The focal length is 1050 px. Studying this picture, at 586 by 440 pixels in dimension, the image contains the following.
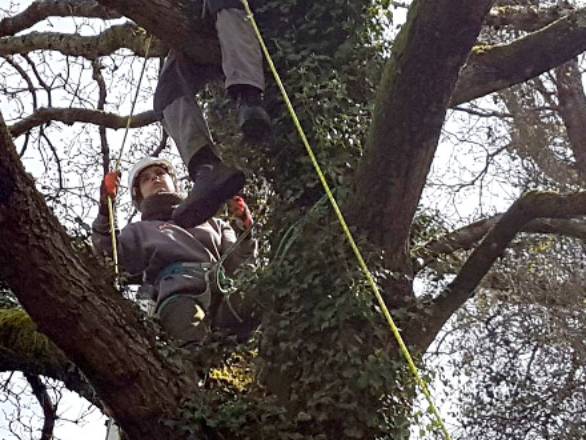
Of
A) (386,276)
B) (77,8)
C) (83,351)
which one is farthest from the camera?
(77,8)

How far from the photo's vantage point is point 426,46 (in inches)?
141

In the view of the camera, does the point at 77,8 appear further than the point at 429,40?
Yes

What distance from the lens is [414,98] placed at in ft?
12.1

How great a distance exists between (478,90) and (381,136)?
97 cm

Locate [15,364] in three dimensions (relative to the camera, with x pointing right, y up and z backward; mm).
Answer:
(-1197, -622, -4514)

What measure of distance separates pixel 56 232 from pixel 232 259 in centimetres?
171

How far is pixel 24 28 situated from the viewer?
20.8 feet

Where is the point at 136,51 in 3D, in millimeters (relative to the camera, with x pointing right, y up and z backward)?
(-939, 1011, -6233)

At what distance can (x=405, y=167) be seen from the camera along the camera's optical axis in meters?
3.89

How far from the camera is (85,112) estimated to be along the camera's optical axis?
6363mm

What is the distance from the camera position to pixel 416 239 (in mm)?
4782

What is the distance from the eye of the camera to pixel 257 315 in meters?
4.39

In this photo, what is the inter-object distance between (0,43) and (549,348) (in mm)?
3769

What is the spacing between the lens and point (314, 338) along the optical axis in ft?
13.3

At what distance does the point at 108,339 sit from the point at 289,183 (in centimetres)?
139

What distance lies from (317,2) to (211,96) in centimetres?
79

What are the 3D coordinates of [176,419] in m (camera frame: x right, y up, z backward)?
(-0.39, -0.67, -3.54)

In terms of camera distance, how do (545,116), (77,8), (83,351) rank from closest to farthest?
(83,351) → (77,8) → (545,116)

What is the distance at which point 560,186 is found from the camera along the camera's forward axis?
750 cm

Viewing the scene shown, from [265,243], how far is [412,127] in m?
1.10

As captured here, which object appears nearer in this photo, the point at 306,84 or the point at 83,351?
the point at 83,351

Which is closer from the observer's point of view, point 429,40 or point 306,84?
point 429,40
